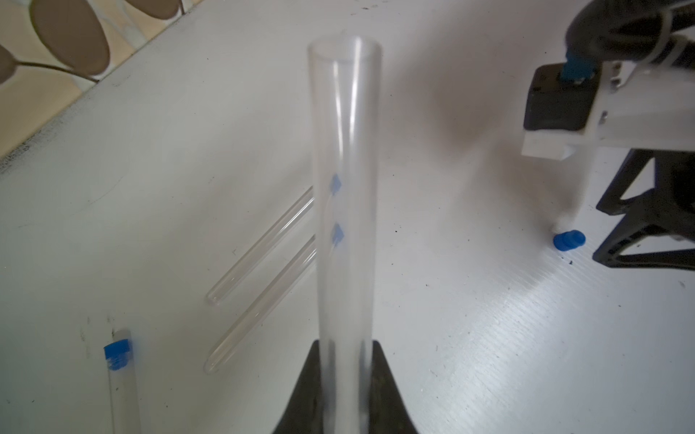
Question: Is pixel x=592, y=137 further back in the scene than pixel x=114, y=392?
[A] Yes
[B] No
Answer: [B]

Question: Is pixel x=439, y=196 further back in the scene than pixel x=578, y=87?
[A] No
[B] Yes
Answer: [B]

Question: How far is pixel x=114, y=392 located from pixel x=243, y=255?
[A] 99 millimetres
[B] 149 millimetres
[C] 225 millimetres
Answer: [B]

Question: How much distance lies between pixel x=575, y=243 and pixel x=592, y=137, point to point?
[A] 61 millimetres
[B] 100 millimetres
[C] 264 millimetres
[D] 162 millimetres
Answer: [B]

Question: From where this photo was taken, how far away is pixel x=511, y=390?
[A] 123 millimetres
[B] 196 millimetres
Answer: [B]

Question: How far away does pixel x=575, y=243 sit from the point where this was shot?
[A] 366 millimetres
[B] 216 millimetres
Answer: [B]

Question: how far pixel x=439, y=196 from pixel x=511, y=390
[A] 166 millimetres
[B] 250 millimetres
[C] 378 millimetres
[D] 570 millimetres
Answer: [A]

